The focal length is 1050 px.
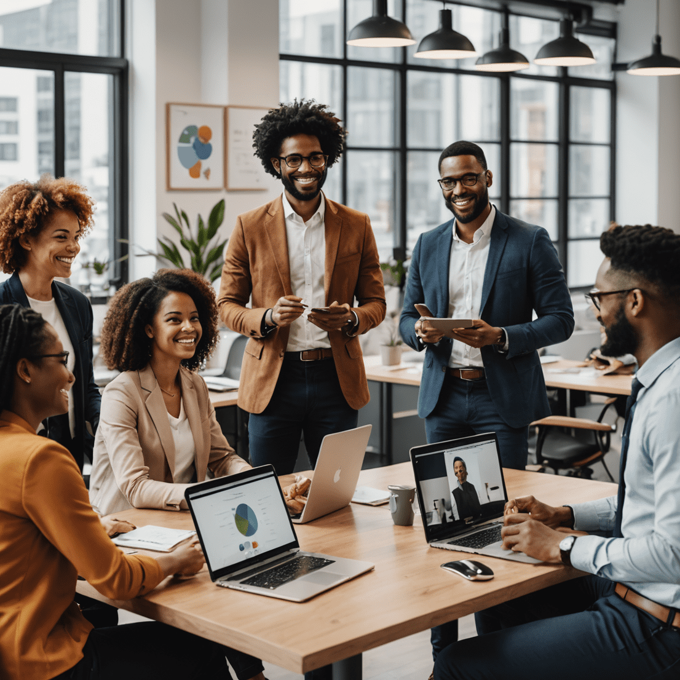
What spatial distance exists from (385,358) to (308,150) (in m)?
3.01

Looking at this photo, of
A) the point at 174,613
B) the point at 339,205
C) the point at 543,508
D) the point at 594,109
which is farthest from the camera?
the point at 594,109

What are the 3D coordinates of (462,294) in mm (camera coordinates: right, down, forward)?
(420, -155, 3598)

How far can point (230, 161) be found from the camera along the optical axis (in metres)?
7.37

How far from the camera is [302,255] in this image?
11.6 ft

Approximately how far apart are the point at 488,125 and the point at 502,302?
6.94 metres

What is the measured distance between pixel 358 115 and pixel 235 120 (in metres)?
1.88

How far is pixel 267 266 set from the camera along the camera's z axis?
351cm

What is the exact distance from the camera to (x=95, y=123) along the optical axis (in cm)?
722

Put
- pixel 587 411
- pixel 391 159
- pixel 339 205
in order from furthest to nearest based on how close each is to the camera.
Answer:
pixel 391 159
pixel 587 411
pixel 339 205

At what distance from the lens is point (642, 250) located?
2.17 metres

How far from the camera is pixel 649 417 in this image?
2.13 meters

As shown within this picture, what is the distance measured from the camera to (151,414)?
114 inches

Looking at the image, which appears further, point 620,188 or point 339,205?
point 620,188

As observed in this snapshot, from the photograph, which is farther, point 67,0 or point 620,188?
point 620,188

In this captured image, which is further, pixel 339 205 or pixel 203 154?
pixel 203 154

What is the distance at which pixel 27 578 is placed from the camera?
2.06 meters

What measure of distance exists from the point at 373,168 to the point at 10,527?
7360 millimetres

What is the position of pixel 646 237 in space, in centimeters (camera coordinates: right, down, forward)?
(64, -21, 218)

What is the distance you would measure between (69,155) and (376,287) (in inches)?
163

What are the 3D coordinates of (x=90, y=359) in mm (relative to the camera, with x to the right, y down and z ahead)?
(-792, 61, 3328)

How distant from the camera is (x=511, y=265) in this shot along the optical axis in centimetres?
350

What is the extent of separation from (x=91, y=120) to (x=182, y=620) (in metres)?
5.70
